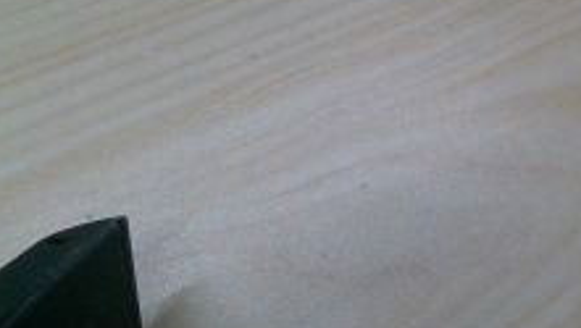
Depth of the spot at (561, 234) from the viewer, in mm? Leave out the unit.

100

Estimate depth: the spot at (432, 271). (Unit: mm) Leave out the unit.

100

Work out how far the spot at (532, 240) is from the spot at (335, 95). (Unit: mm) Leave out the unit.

50

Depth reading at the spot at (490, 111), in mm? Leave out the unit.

116

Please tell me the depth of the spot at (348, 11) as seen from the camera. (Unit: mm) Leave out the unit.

134

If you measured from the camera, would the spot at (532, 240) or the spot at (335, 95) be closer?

spot at (532, 240)

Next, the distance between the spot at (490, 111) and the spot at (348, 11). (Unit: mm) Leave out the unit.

41

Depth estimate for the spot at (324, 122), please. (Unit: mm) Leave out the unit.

119

